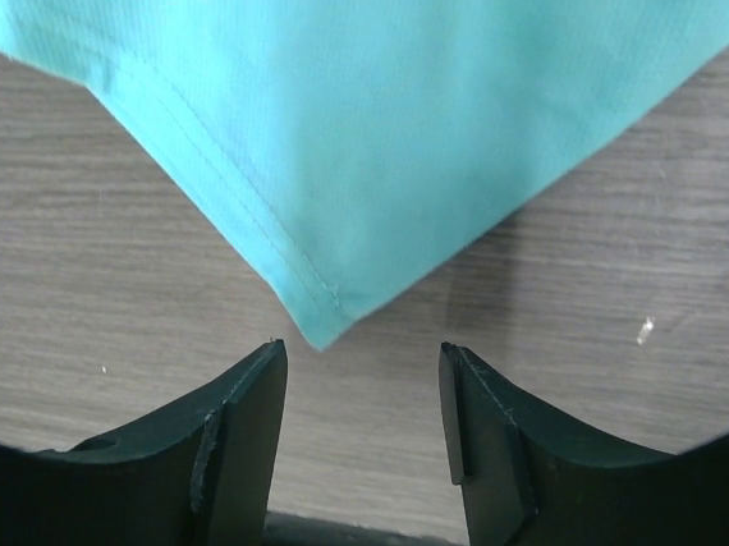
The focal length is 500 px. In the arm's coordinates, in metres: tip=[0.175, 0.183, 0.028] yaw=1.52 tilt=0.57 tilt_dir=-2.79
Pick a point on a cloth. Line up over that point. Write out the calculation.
Cloth: at (352, 134)
Going straight down, the gripper lands at: (376, 339)
Offset right in the picture ≈ -0.006 m
Offset up in the picture ≈ 0.064 m
Picture right, in the arm's axes = (cos(yaw), sin(yaw)) = (cos(1.52), sin(1.52)) = (0.051, 0.999)
Picture up, in the arm's axes = (-sin(yaw), cos(yaw)) = (-0.999, 0.051)
Move = offset right × picture right + offset up × picture up = -0.006 × (0.051, 0.999) + 0.064 × (-0.999, 0.051) = (-0.064, -0.003) m
Target = tip + move = (0.175, 0.183) + (-0.064, -0.003) = (0.111, 0.180) m
Length of the move = √((-0.064)² + (-0.003)²) = 0.064 m
Lined up before moving (within 0.02 m)? 0.064 ≥ 0.02, so no
